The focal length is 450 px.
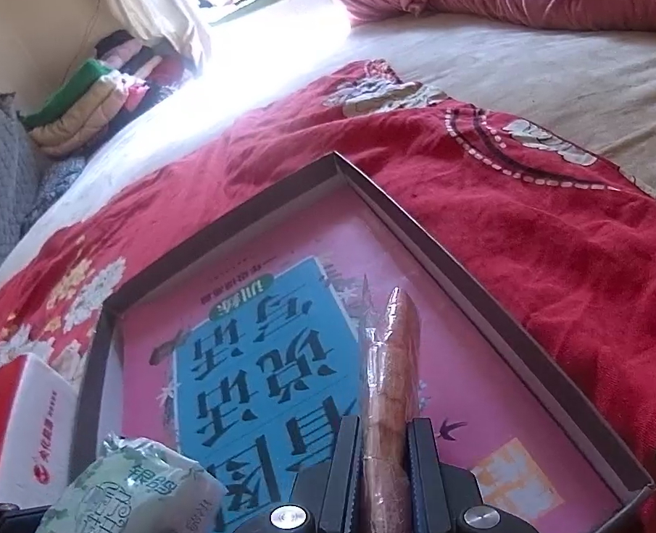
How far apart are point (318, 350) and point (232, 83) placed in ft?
3.519

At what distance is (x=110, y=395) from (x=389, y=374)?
23.7cm

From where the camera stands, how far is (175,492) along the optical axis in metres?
0.126

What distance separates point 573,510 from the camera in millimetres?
113

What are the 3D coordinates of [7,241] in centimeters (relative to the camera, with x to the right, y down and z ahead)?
(-108.6, -11.6, 122.7)

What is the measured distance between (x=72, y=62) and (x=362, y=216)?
2.894 meters

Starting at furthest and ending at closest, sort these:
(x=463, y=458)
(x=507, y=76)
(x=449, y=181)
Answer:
(x=507, y=76), (x=449, y=181), (x=463, y=458)

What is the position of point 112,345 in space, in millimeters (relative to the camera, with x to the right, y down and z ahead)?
(-169, 56, 317)

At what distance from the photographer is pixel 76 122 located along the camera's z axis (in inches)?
67.44

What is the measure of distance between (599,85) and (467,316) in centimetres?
27.4

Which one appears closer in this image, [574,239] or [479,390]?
[479,390]

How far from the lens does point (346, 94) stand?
0.556 m

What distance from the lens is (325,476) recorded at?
9.0 cm

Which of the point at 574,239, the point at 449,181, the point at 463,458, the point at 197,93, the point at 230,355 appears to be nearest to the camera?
the point at 463,458

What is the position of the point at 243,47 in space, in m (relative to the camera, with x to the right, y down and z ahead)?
(-0.581, -1.421, 2.631)

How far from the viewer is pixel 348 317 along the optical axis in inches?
9.19

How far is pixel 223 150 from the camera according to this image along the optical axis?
0.598 metres

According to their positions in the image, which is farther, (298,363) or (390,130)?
(390,130)

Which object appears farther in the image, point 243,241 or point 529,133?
point 243,241

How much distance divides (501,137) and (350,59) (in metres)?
0.549

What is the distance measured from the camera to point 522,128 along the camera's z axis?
0.284 m

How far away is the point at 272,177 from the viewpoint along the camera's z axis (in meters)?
0.431

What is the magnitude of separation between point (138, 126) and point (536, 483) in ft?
5.421
